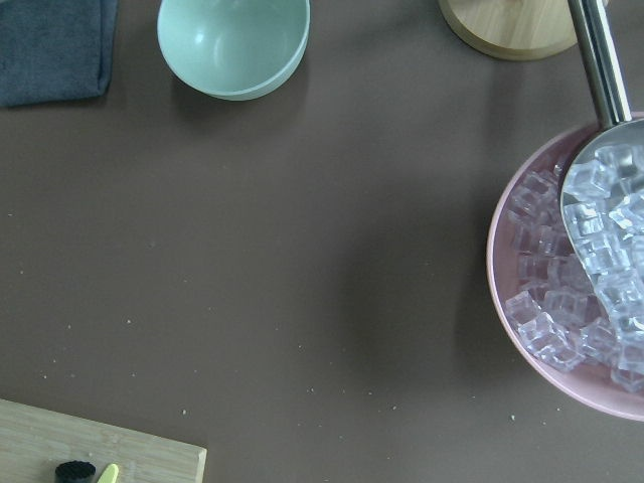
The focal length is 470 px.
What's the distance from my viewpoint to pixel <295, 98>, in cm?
44.2 cm
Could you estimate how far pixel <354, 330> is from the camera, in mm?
415 mm
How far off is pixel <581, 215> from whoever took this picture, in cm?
30.9 cm
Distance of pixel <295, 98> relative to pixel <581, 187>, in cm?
25.9 cm
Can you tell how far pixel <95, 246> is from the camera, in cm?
45.7 cm
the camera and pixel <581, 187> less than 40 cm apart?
yep
